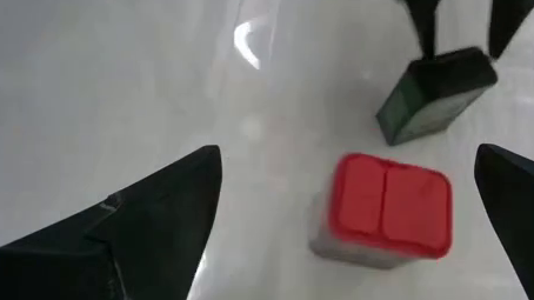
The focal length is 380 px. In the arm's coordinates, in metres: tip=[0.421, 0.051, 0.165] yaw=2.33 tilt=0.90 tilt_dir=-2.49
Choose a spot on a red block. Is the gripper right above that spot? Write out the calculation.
Red block: pixel (382, 208)
Going straight down, the gripper lands at: (301, 257)
Error right in the picture ≈ 0.034 m
Error up in the picture ≈ 0.013 m
Picture right, in the arm's axes = (cos(yaw), sin(yaw)) = (cos(2.33), sin(2.33)) = (-0.688, 0.725)
Picture up, in the arm's axes = (-sin(yaw), cos(yaw)) = (-0.725, -0.688)
Move = error right × picture right + error up × picture up = 0.034 × (-0.688, 0.725) + 0.013 × (-0.725, -0.688) = (-0.033, 0.016) m
Goal = tip + move = (0.421, 0.051) + (-0.033, 0.016) = (0.388, 0.067) m
Distance to move = √((-0.033)² + 0.016²) = 0.037 m
Lined up (within 0.02 m)? 0.037 ≥ 0.02, so no
